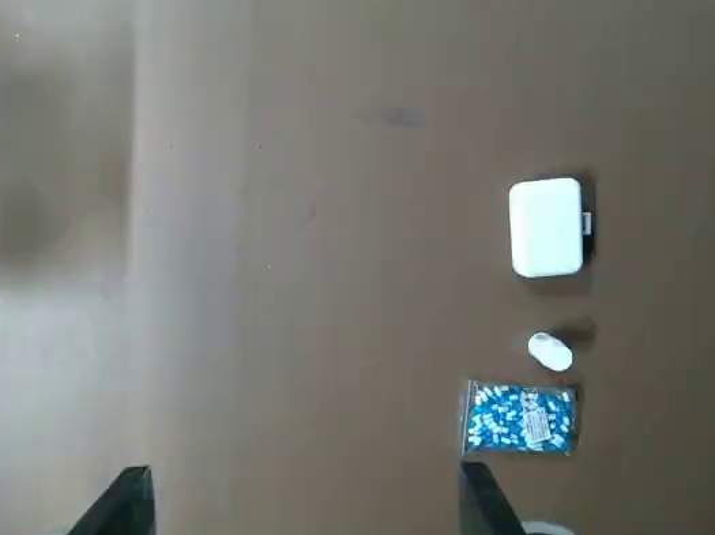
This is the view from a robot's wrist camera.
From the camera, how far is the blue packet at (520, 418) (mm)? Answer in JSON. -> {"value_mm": 648}
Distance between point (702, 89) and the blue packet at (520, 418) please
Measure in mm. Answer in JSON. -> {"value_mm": 437}
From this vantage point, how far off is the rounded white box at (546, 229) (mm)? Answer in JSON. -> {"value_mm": 599}
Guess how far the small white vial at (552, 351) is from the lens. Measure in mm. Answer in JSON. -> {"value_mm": 601}
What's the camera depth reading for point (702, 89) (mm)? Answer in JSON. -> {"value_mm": 619}
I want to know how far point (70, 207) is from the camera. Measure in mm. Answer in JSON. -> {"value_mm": 611}
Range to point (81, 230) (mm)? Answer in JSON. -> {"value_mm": 615}
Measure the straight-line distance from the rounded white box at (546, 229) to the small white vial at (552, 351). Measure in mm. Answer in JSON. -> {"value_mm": 139}
